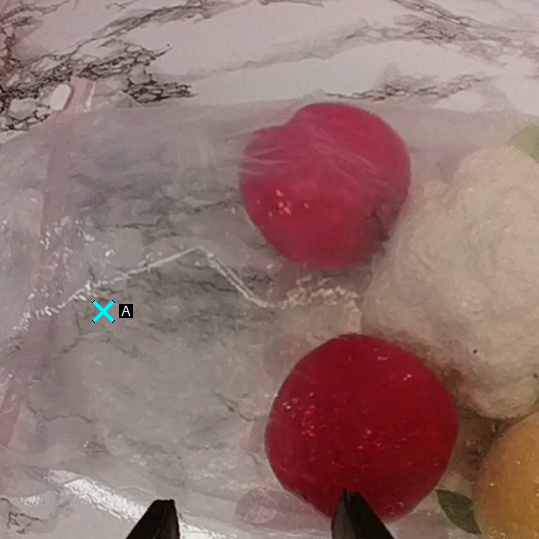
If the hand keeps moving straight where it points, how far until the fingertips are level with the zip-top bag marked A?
approx. 160 mm

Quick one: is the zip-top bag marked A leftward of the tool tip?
yes

